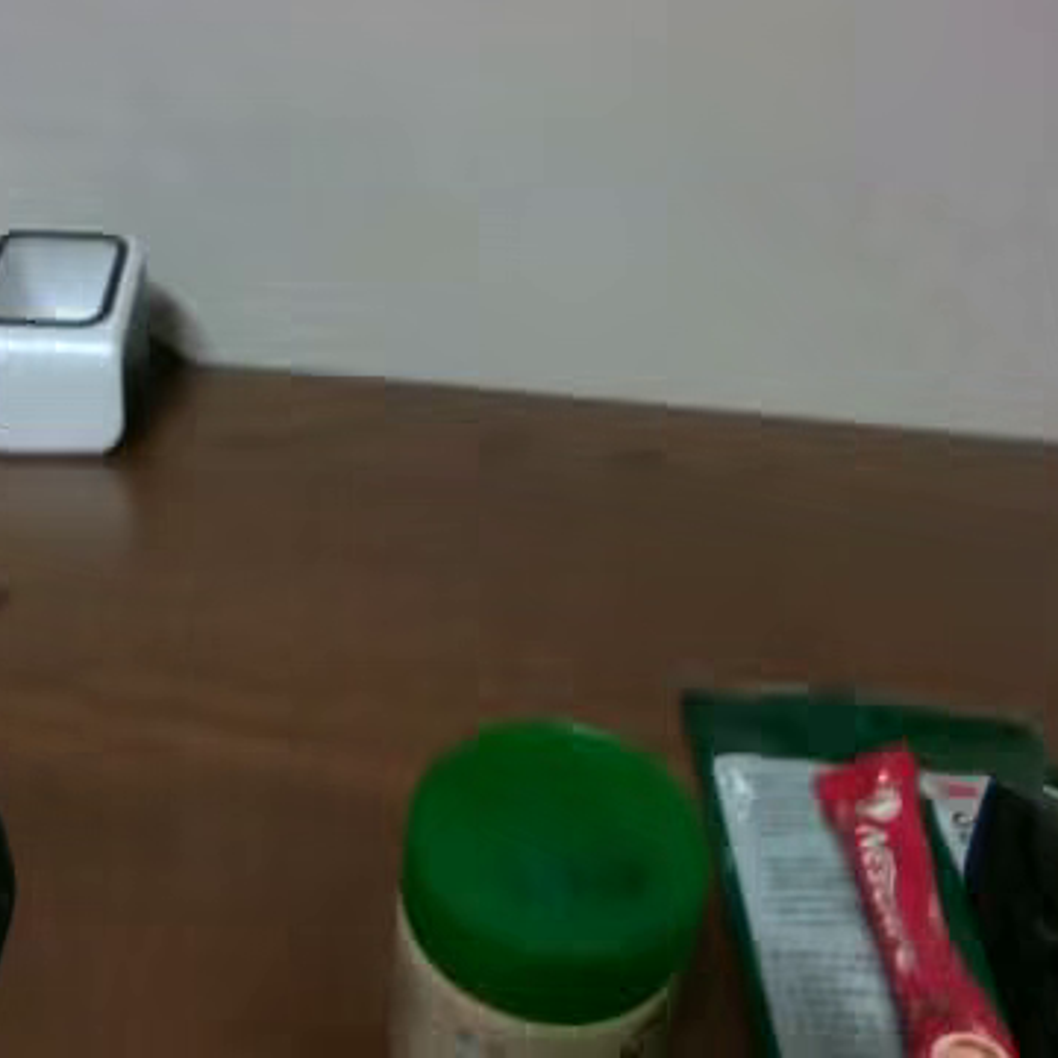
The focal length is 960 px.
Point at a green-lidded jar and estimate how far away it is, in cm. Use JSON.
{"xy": [562, 853], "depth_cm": 20.2}
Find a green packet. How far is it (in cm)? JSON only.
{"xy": [789, 794], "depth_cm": 32.2}
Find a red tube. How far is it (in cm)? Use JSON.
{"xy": [897, 900], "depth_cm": 27.3}
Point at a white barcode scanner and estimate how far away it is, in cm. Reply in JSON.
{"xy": [45, 342], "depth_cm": 46.7}
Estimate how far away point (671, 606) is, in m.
0.428
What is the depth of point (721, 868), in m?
0.301
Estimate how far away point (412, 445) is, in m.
0.545
